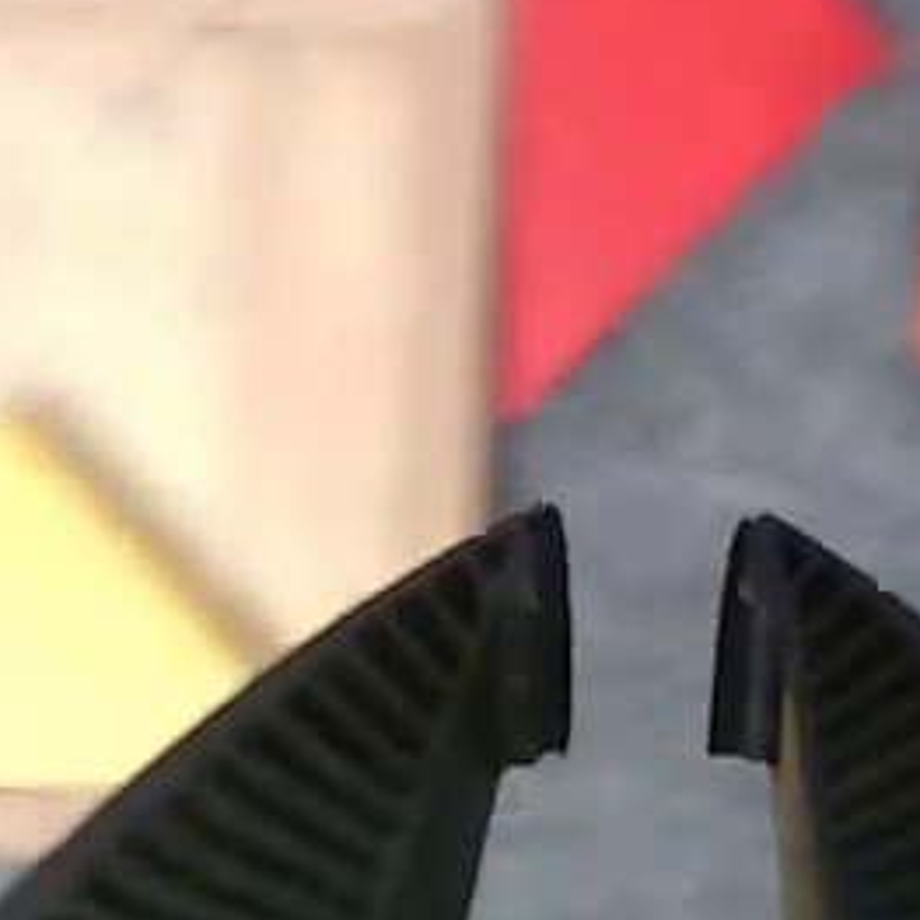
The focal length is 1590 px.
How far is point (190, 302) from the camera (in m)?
0.220
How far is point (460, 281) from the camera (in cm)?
21.7
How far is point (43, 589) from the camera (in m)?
0.222
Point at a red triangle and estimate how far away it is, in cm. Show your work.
Location: (690, 33)
Edges: (511, 45), (886, 49)
Apparent span = sqrt((886 - 511)^2 + (49 - 45)^2) = 375 px
Real span ≈ 5.0 cm
Depth = focal length * real span / apparent span = 1590 * 5.0 / 375 = 21.2 cm
